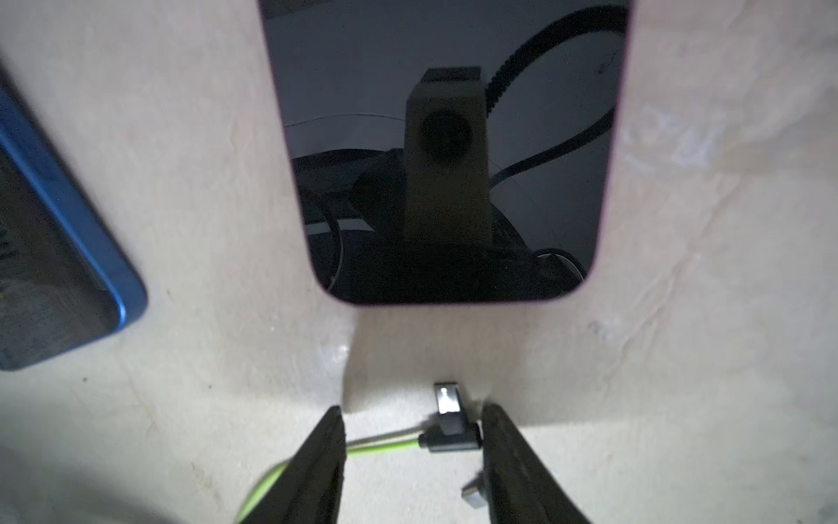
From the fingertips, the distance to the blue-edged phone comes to 0.114 m.
